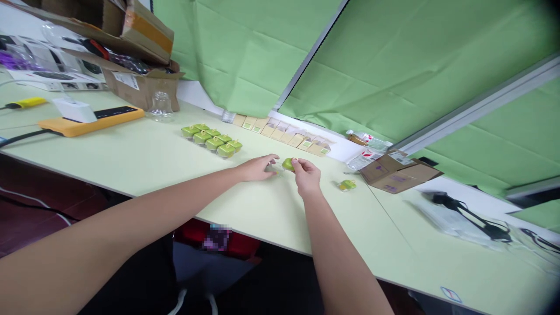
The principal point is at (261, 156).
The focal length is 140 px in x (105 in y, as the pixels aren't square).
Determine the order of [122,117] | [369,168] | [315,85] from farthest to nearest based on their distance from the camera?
[369,168] > [315,85] > [122,117]

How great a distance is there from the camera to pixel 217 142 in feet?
1.383

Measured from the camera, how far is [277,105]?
69.4cm

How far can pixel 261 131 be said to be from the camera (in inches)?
27.07

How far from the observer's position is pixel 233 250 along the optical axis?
43.3 cm

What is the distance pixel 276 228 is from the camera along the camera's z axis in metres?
0.286

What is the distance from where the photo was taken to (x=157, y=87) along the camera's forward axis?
45.1cm

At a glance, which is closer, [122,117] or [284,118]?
[122,117]

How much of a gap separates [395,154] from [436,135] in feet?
0.906

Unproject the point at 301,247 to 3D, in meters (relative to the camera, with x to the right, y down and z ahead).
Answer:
(0.080, 0.243, 0.276)

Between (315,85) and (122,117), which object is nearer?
(122,117)

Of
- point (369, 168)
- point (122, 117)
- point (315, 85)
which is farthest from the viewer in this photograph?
point (369, 168)

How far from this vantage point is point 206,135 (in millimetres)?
435

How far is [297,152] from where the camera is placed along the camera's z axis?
0.663m

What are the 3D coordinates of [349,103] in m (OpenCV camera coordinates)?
(0.418, -0.335, 0.659)

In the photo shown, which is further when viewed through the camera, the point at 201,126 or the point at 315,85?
the point at 315,85

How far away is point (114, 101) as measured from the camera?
1.567 feet

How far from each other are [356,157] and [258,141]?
540 millimetres

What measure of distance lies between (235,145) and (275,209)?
27.1 centimetres

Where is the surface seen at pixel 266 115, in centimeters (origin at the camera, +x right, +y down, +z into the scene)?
(2.2, -24.3, 62.2)

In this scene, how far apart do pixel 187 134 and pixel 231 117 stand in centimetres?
29.0

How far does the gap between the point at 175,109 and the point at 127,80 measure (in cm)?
16.0

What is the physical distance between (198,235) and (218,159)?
32.4cm
